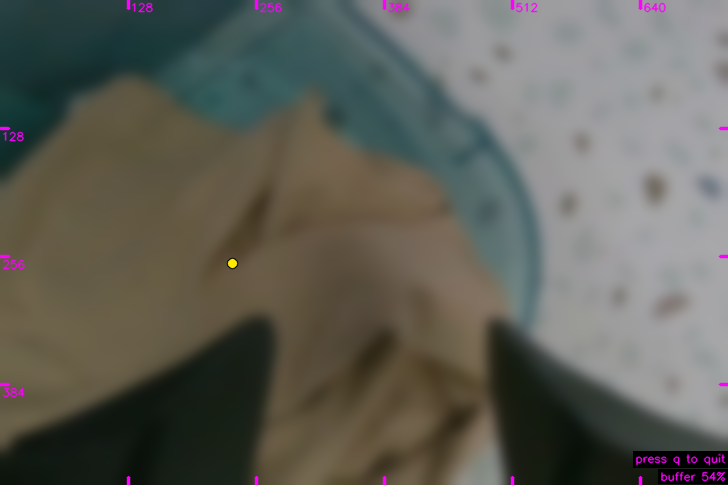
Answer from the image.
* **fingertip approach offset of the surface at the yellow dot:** 0.060 m
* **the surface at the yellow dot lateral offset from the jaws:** left by 0.063 m
